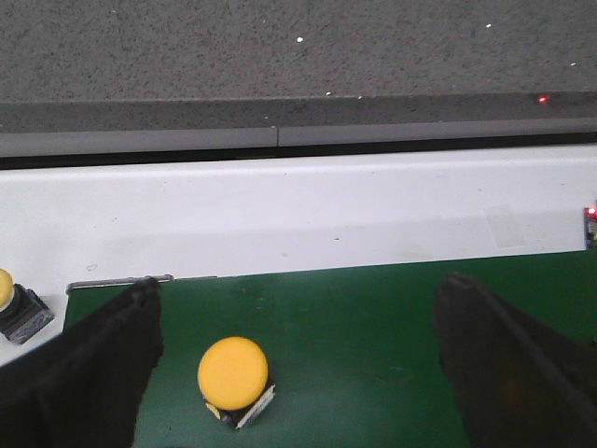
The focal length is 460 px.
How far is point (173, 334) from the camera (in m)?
0.331
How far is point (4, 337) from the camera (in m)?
0.387
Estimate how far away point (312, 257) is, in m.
0.437
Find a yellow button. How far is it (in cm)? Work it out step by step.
Pixel: (233, 366)
Edge pixels: (198, 373), (267, 373)
Size in pixels = 267 - 198 = 69 px
Real size ≈ 4.1 cm
Distance from the camera = focal length · real size / size in pixels = 460 · 4.1 / 69 = 27.3 cm
